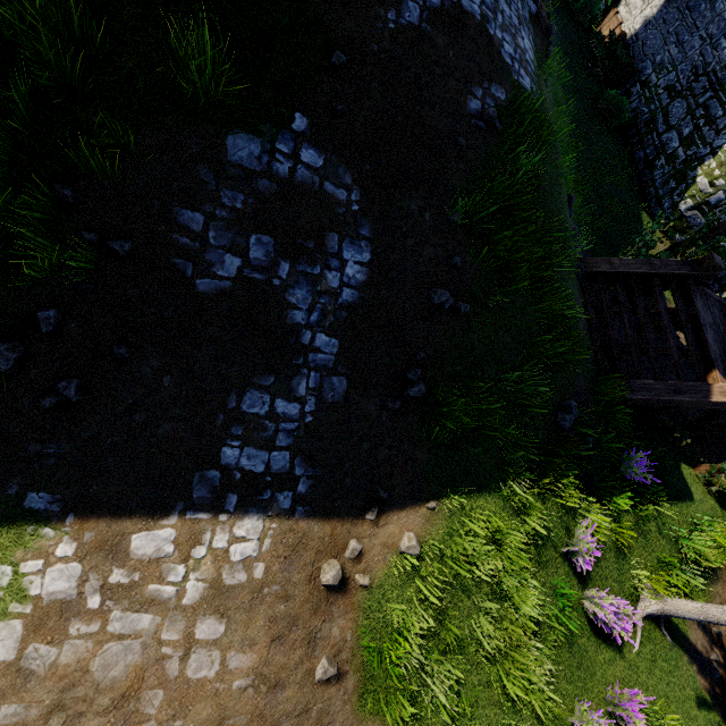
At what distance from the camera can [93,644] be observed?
356 centimetres

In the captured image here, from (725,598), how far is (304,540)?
9922 mm

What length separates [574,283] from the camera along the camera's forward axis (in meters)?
7.42

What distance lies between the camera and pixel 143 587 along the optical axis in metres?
3.82

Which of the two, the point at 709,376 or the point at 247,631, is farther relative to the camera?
the point at 709,376

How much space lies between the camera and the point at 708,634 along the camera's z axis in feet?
25.4

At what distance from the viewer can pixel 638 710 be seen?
246 inches

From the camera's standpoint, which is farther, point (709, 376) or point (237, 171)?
point (709, 376)

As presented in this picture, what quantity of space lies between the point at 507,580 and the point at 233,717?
3.83 metres

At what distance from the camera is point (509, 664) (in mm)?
5156

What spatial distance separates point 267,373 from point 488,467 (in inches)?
139

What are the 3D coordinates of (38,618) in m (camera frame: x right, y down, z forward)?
(-3.10, 2.44, 3.46)

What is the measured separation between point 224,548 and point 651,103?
24742 millimetres

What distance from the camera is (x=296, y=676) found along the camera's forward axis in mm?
4258

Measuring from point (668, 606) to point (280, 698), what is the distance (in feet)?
23.1

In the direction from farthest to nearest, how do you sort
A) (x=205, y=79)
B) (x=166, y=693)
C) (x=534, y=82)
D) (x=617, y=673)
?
(x=534, y=82) → (x=617, y=673) → (x=205, y=79) → (x=166, y=693)

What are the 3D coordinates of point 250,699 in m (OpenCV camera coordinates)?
(-1.24, 3.70, 3.99)

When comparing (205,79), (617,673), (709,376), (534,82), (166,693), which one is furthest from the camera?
(709,376)

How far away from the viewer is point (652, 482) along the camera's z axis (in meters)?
7.46

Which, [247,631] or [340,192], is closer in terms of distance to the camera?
[247,631]

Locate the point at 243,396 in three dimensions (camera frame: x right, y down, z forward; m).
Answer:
(-1.46, 0.41, 4.42)

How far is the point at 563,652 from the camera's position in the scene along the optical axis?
5840 millimetres

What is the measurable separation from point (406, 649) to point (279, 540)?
2391 mm
